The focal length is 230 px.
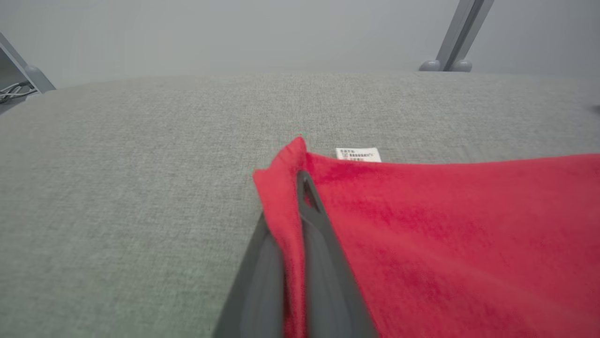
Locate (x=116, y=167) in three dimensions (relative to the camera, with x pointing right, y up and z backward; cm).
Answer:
(-11.5, -0.3, -14.2)

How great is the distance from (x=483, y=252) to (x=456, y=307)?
0.03m

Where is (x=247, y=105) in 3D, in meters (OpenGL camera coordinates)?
(-0.041, 0.046, -0.185)

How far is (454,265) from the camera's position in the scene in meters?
0.09

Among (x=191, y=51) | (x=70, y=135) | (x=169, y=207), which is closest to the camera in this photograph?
(x=169, y=207)

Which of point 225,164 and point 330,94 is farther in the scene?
point 330,94

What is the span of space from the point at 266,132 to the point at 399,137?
0.292 ft

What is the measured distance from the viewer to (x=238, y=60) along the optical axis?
50.0 centimetres

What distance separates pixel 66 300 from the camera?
9.1 centimetres

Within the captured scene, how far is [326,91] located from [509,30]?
1.563ft

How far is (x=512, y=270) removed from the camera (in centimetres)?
9.1

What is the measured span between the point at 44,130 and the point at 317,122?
22.3 centimetres

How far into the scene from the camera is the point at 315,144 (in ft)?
0.48

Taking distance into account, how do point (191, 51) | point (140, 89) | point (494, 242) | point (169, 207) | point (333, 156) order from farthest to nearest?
point (191, 51), point (140, 89), point (333, 156), point (169, 207), point (494, 242)

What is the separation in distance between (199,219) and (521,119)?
0.734 feet

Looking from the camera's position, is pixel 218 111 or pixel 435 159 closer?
pixel 435 159

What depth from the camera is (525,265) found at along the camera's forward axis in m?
0.09

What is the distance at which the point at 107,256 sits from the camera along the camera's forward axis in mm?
103

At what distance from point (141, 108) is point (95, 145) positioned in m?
0.05

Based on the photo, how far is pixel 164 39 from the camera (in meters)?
0.47

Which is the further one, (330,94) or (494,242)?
(330,94)

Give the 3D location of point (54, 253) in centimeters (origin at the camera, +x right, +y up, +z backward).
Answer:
(-11.9, -4.4, -10.5)

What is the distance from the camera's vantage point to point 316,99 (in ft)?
0.62
